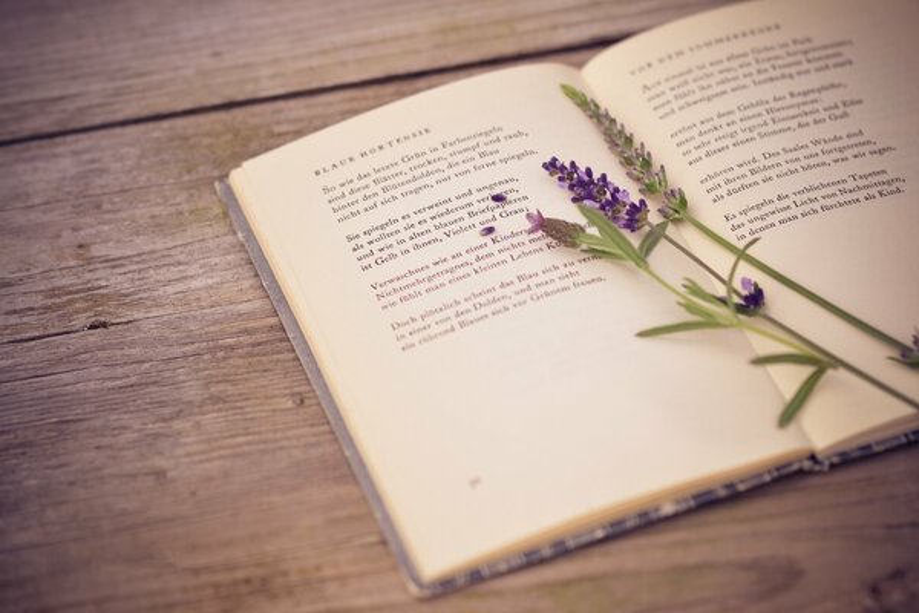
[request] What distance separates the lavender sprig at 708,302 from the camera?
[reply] ~42.3 cm
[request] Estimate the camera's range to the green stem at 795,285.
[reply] ~42.5 cm
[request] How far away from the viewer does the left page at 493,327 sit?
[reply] ~42.6 cm
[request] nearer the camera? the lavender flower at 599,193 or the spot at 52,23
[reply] the lavender flower at 599,193
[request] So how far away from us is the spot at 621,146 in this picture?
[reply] ~46.0 cm
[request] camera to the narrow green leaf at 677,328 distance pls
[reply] ~41.2 cm
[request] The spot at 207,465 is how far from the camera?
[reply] ~42.7 cm
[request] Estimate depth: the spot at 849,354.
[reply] ~41.5 cm
